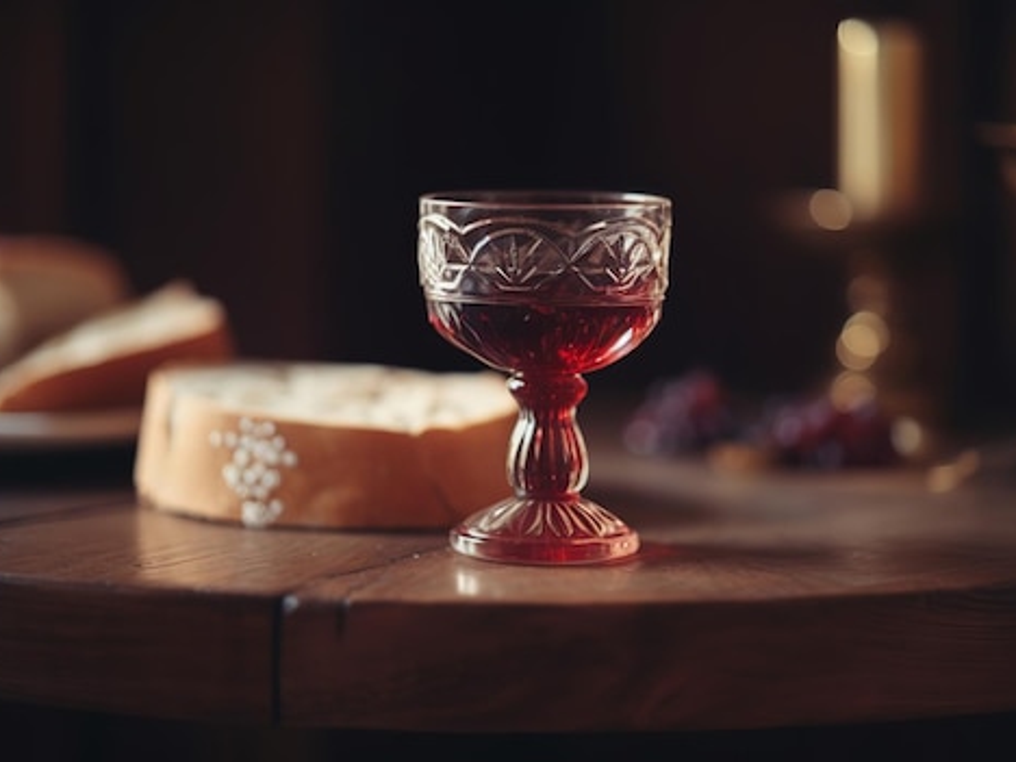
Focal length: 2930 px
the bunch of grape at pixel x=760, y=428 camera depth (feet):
4.5
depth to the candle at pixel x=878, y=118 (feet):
5.0
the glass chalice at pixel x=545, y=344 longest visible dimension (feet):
0.4
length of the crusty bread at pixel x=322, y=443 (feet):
0.5
